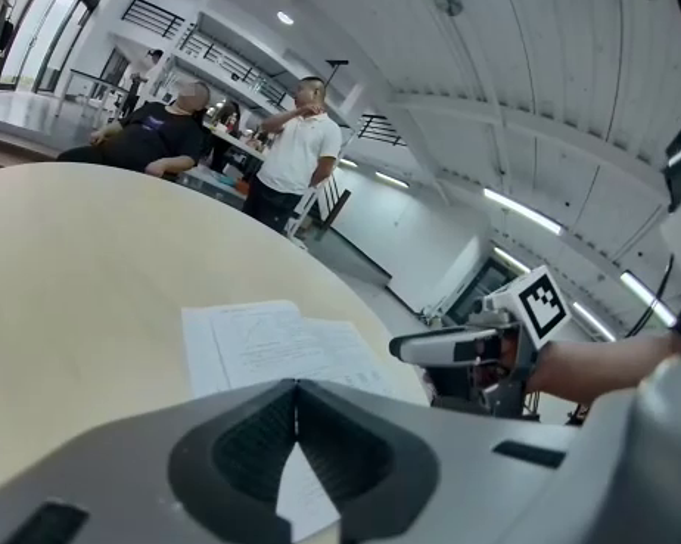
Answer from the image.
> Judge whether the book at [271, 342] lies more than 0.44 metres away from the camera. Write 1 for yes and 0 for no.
0
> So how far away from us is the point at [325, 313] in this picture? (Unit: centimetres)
The point at [325, 313] sits about 48.5 centimetres away.
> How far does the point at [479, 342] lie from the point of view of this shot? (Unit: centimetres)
About 20.4 centimetres from the camera.
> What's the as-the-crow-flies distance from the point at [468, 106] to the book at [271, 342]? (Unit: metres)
Approximately 2.981 metres.
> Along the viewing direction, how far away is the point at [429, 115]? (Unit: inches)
That's 110.3 inches.
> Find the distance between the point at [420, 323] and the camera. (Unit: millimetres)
Approximately 5094 millimetres.
